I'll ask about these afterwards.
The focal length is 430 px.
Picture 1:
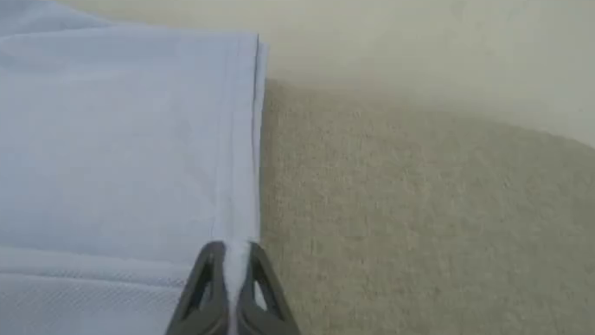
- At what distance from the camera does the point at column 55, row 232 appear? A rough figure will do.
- 17 centimetres
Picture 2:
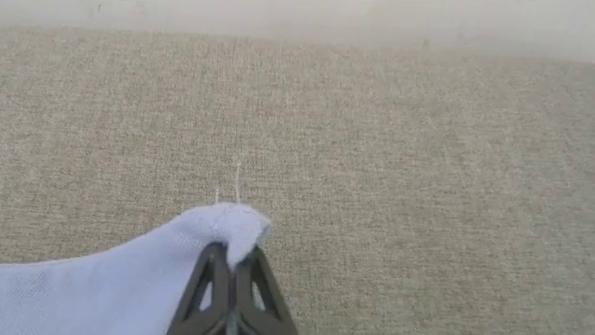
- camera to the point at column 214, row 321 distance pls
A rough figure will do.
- 7 centimetres
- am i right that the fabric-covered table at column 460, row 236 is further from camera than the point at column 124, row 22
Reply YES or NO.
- NO
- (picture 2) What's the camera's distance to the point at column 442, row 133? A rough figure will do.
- 23 centimetres
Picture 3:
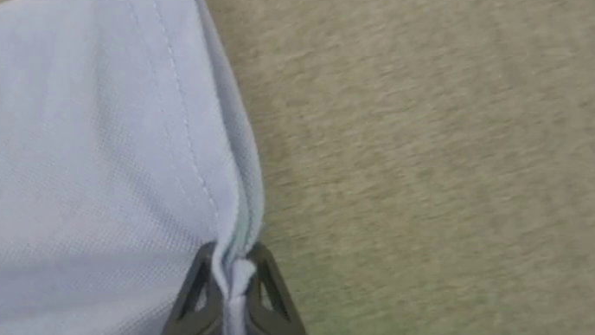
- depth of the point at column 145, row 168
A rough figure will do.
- 10 centimetres
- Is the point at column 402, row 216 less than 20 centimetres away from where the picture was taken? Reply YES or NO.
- YES
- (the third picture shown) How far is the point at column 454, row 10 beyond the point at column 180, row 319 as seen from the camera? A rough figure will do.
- 6 centimetres
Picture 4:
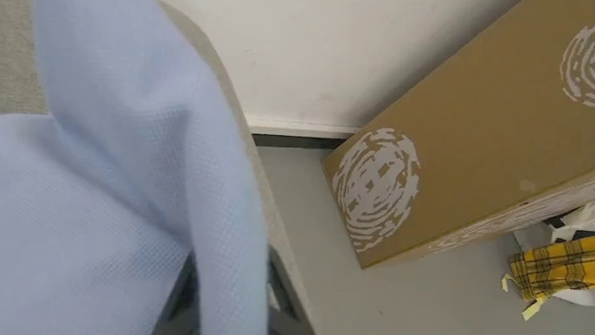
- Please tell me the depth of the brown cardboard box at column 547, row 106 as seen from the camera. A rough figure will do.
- 60 centimetres
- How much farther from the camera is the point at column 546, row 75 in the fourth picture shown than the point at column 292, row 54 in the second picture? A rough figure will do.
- 36 centimetres
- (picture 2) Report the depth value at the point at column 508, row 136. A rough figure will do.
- 23 centimetres
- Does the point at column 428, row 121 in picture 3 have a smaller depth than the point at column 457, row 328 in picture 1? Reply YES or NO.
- YES
